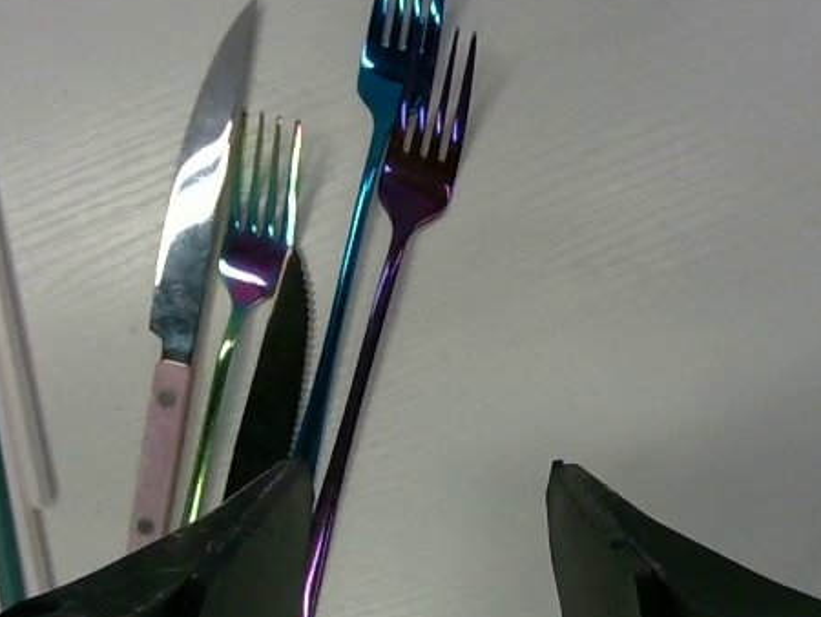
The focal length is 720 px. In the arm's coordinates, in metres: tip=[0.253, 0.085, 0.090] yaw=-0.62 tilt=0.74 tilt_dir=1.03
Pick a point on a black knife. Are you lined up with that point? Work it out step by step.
Black knife: at (272, 373)
Where the gripper would land if lowered straight down: (450, 409)
Gap right in the picture ≈ -0.059 m
Gap up in the picture ≈ 0.012 m
Picture right, in the arm's axes = (cos(yaw), sin(yaw)) = (cos(-0.62), sin(-0.62)) = (0.814, -0.581)
Picture up, in the arm's axes = (-sin(yaw), cos(yaw)) = (0.581, 0.814)
Move = gap right × picture right + gap up × picture up = -0.059 × (0.814, -0.581) + 0.012 × (0.581, 0.814) = (-0.041, 0.044) m
New position = tip + move = (0.253, 0.085) + (-0.041, 0.044) = (0.212, 0.129) m
Distance to move = √((-0.041)² + 0.044²) = 0.060 m
Lined up (within 0.02 m)? 0.060 ≥ 0.02, so no
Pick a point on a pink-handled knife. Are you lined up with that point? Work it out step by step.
Pink-handled knife: at (197, 238)
Where the gripper would land if lowered straight down: (450, 409)
Gap right in the picture ≈ -0.084 m
Gap up in the picture ≈ 0.057 m
Picture right, in the arm's axes = (cos(yaw), sin(yaw)) = (cos(-0.62), sin(-0.62)) = (0.814, -0.581)
Picture up, in the arm's axes = (-sin(yaw), cos(yaw)) = (0.581, 0.814)
Move = gap right × picture right + gap up × picture up = -0.084 × (0.814, -0.581) + 0.057 × (0.581, 0.814) = (-0.035, 0.095) m
New position = tip + move = (0.253, 0.085) + (-0.035, 0.095) = (0.218, 0.180) m
Distance to move = √((-0.035)² + 0.095²) = 0.101 m
Lined up (within 0.02 m)? 0.101 ≥ 0.02, so no
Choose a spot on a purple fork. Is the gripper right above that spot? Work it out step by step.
Purple fork: at (405, 199)
Where the gripper would land if lowered straight down: (450, 409)
Gap right in the picture ≈ -0.014 m
Gap up in the picture ≈ 0.068 m
Picture right, in the arm's axes = (cos(yaw), sin(yaw)) = (cos(-0.62), sin(-0.62)) = (0.814, -0.581)
Picture up, in the arm's axes = (-sin(yaw), cos(yaw)) = (0.581, 0.814)
Move = gap right × picture right + gap up × picture up = -0.014 × (0.814, -0.581) + 0.068 × (0.581, 0.814) = (0.028, 0.063) m
New position = tip + move = (0.253, 0.085) + (0.028, 0.063) = (0.281, 0.148) m
Distance to move = √(0.028² + 0.063²) = 0.069 m
Lined up (within 0.02 m)? 0.069 ≥ 0.02, so no
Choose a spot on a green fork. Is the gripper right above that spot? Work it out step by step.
Green fork: at (254, 254)
Where the gripper would land if lowered straight down: (450, 409)
Gap right in the picture ≈ -0.065 m
Gap up in the picture ≈ 0.051 m
Picture right, in the arm's axes = (cos(yaw), sin(yaw)) = (cos(-0.62), sin(-0.62)) = (0.814, -0.581)
Picture up, in the arm's axes = (-sin(yaw), cos(yaw)) = (0.581, 0.814)
Move = gap right × picture right + gap up × picture up = -0.065 × (0.814, -0.581) + 0.051 × (0.581, 0.814) = (-0.023, 0.079) m
New position = tip + move = (0.253, 0.085) + (-0.023, 0.079) = (0.230, 0.164) m
Distance to move = √((-0.023)² + 0.079²) = 0.082 m
Lined up (within 0.02 m)? 0.082 ≥ 0.02, so no
